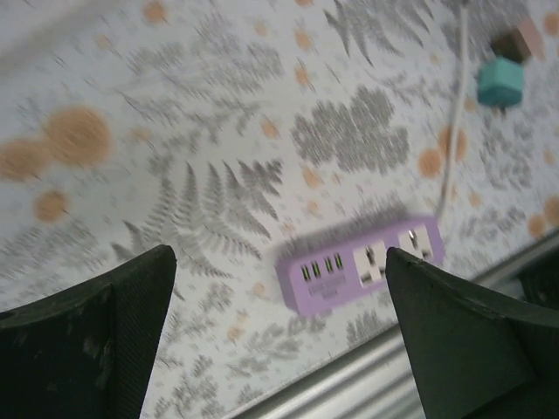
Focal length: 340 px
In this picture, the purple socket block @ <338, 287> is positioned, with respect to the blue USB block @ <501, 76>, to the left.
the on-screen vertical direction for getting the blue USB block @ <501, 76> to the purple socket block @ <338, 287> is down
